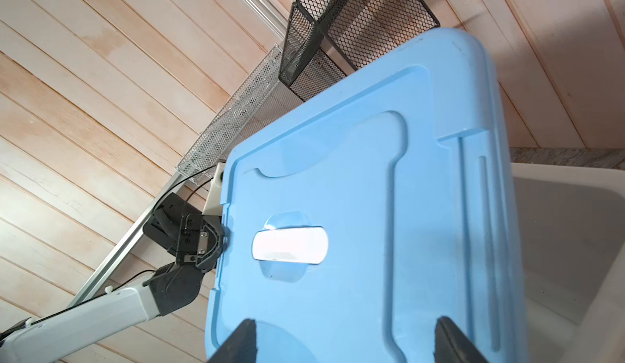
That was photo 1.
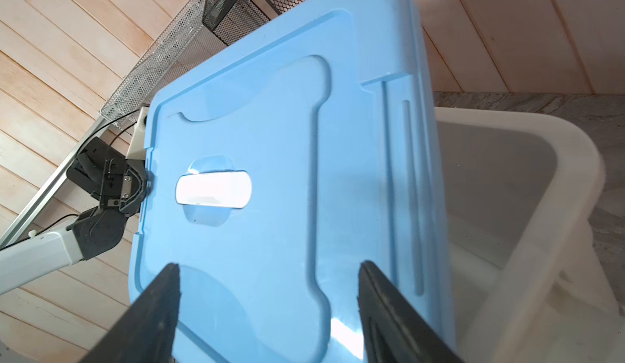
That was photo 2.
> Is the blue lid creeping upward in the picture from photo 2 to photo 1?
no
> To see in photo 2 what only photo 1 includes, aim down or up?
up
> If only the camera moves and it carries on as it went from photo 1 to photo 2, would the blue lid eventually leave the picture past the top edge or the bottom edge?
the top edge
